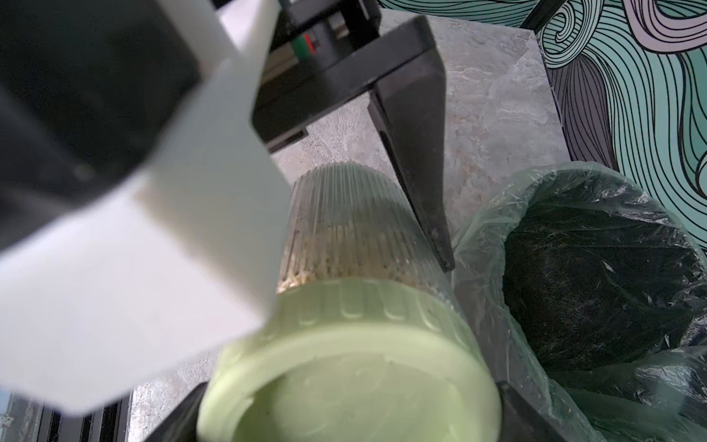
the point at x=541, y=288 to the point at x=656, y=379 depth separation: 5.7 inches
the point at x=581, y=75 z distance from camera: 24.7 inches
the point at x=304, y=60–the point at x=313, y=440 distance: 4.1 inches
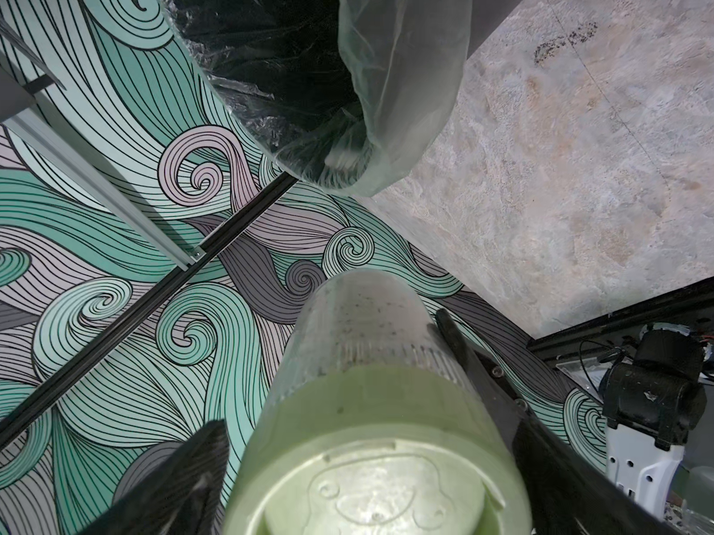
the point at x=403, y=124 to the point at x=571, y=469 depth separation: 3.0 inches
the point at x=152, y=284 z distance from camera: 28.5 inches
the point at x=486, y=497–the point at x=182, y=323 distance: 30.8 inches
